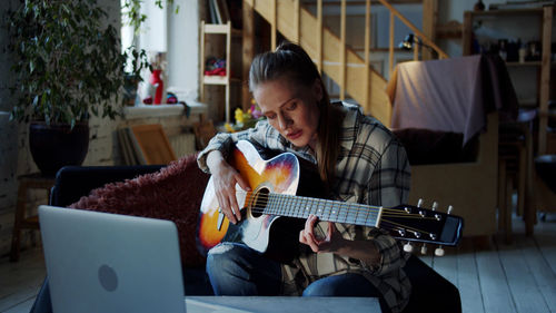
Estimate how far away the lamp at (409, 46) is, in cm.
441.0
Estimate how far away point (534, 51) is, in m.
6.066
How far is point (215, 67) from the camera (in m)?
5.887
